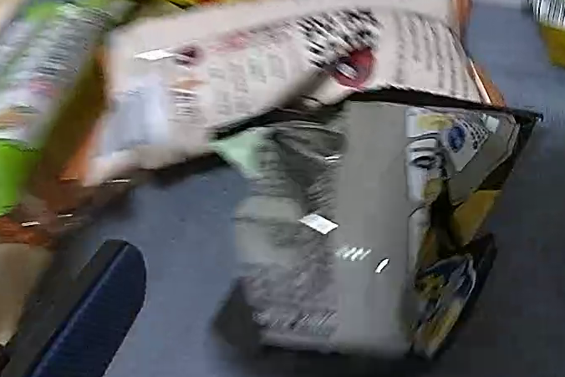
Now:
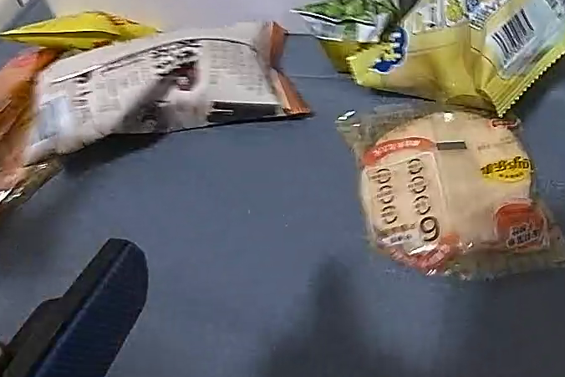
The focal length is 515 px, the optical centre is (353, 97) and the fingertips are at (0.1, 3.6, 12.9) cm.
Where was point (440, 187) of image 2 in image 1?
out of view
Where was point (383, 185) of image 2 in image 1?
out of view
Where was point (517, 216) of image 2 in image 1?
out of view
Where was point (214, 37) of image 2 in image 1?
[393, 6]
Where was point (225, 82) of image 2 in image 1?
[418, 81]
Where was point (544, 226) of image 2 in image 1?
out of view
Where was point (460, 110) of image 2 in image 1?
out of view
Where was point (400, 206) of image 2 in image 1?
out of view
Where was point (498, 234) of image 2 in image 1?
out of view
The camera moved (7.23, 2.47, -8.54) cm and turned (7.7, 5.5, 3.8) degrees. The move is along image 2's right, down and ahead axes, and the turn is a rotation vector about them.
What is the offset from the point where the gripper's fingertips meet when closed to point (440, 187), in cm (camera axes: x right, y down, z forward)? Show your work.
In image 1: out of view, so can't triangulate
Estimated depth ≈ 20.6 cm
Right of the camera ≈ 3.6 cm
Down from the camera ≈ 3.7 cm
From the fingertips = (right, down, depth) - fingertips = (3.6, 3.7, 20.6) - (0.1, 3.6, 12.9) = (3.5, 0.1, 7.7) cm
Is that point where the fingertips would close? no
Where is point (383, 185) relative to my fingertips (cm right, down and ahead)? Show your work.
In image 1: out of view, so can't triangulate
Estimated depth ≈ 21.6 cm
Right of the camera = (x - centre x) × depth / focal length = (383 - 353) × 21.6 / 515 = 1.3 cm
Down from the camera = (y - centre y) × depth / focal length = (185 - 97) × 21.6 / 515 = 3.7 cm
From the fingertips = (right, down, depth) - fingertips = (1.3, 3.7, 21.6) - (0.1, 3.6, 12.9) = (1.2, 0.1, 8.7) cm
Is that point where the fingertips would close? no
